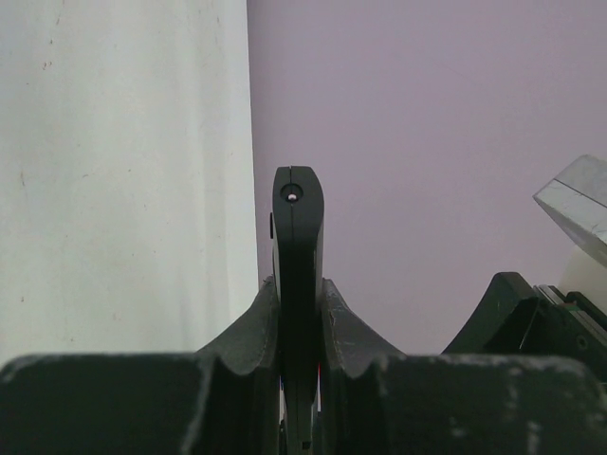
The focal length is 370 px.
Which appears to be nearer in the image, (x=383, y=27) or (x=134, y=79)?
(x=134, y=79)

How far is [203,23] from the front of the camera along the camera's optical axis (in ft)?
1.45

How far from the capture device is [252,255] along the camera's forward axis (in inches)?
25.48

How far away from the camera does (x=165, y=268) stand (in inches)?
13.01

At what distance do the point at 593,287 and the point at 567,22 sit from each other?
747 mm

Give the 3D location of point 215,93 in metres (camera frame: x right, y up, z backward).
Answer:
(-0.119, 0.180, -0.483)

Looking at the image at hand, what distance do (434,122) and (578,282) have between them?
0.61 m

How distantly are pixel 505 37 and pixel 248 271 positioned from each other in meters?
0.64

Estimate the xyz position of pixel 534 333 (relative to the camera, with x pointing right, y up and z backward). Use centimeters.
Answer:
(10.0, -4.5, -16.1)

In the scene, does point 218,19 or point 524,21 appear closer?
point 218,19

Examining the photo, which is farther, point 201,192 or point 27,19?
point 201,192

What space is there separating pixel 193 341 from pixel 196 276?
0.07 meters

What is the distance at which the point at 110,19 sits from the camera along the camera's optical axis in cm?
25.8

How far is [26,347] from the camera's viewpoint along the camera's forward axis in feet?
0.59

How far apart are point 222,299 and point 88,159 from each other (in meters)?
0.29

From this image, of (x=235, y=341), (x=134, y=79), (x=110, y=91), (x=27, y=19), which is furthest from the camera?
(x=134, y=79)

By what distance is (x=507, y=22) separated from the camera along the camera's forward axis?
26.76 inches

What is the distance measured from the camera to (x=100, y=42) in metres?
0.24

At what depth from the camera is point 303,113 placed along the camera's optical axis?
2.395ft

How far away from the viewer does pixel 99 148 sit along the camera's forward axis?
24.1 centimetres

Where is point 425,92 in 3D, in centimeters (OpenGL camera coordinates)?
(22.6, 26.4, -70.4)

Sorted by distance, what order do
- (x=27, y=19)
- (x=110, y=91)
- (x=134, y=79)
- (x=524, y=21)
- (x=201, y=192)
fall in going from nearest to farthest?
(x=27, y=19), (x=110, y=91), (x=134, y=79), (x=201, y=192), (x=524, y=21)

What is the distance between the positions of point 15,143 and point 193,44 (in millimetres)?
286
